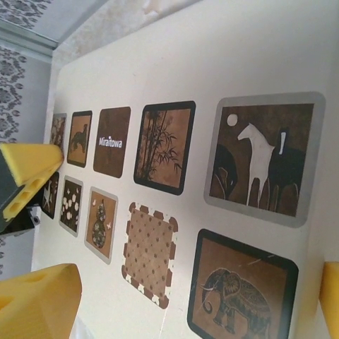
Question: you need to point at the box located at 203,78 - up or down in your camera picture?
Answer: Up from the camera's view.

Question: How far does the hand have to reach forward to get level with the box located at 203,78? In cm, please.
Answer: Approx. 4.5 cm.

